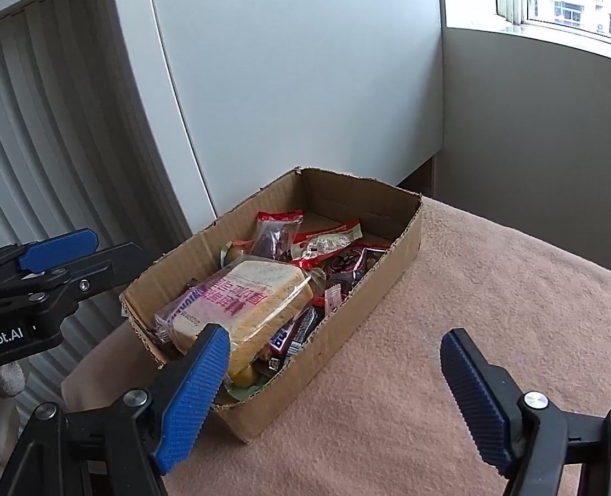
In the actual world, the blanket at x=523, y=307 is how far from the torn cardboard box at x=393, y=255? Reply in plain English.

approx 133 mm

What distance separates the white cabinet at x=287, y=61 from the camera? Reply in plain English.

It's roughly 380 mm from the lens.

Along the viewing direction, how far away is the blanket at x=523, y=307? Reply in plain English.

It's about 254 mm away.

Report the depth value at the wrapped bread slice at x=249, y=301. Reply in plain English.

The camera is 245 mm from the wrapped bread slice at x=249, y=301.

Let me know the depth of the torn cardboard box at x=393, y=255. Reply in plain English.

Close to 263 mm.

Tell which is farther away: the spot at pixel x=535, y=176 or the spot at pixel x=534, y=366. Reply in plain English.

The spot at pixel x=535, y=176, it's more distant.

How much greater is the camera distance to the spot at pixel x=440, y=205 than to the spot at pixel x=430, y=480? Reply in plain English.

218 mm farther.

